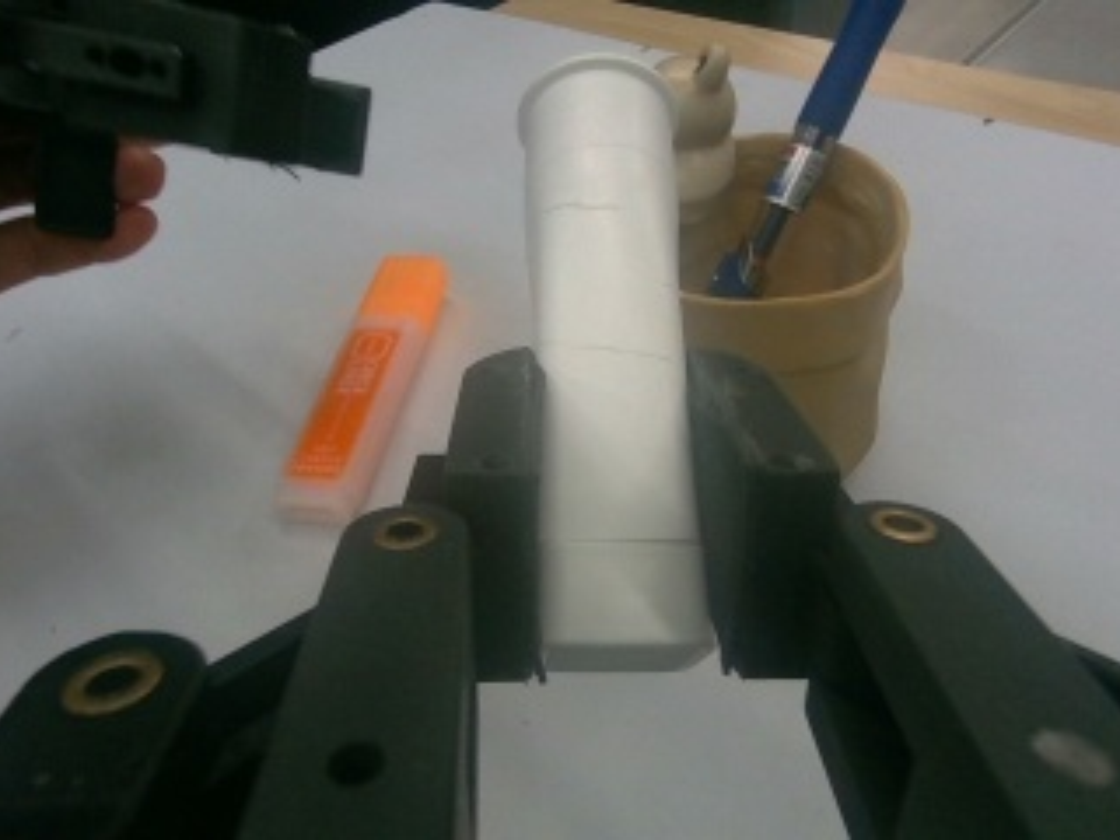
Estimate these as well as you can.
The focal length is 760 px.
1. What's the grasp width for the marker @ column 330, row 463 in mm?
Just about 24 mm.
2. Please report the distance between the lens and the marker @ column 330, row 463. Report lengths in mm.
The marker @ column 330, row 463 sits about 225 mm away.
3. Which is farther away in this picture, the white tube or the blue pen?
The blue pen is the farther one.
